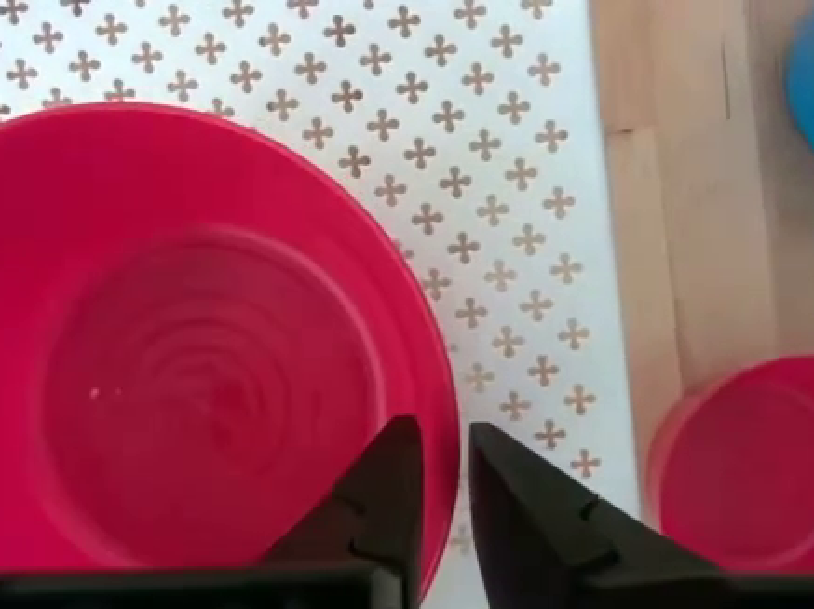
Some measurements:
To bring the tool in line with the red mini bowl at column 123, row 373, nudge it left.
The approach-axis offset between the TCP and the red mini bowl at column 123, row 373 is 3.6cm.
